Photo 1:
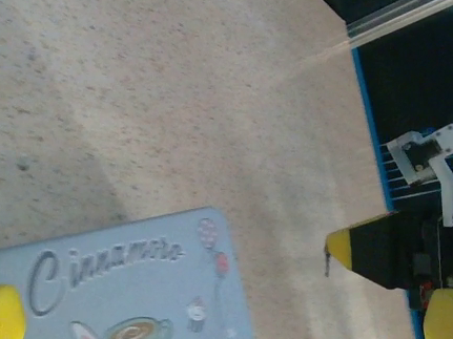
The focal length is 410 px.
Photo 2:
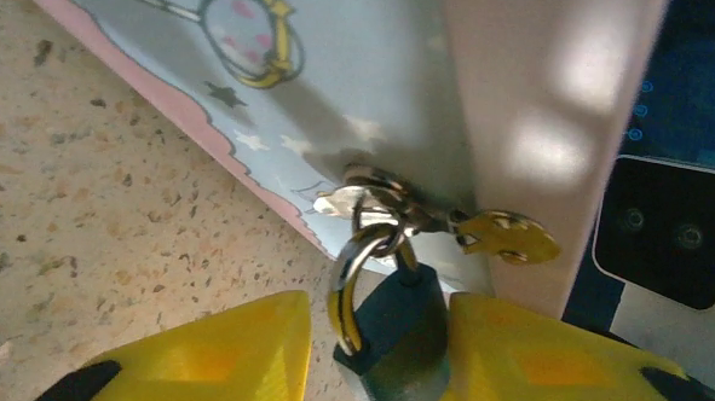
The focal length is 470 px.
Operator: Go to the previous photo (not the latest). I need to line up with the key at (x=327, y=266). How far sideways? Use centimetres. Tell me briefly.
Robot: Estimate: 12.5 cm right.
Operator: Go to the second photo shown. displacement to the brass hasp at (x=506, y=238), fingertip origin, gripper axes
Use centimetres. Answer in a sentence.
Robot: Go 2.1 cm right, 2.3 cm up and 0.4 cm back.
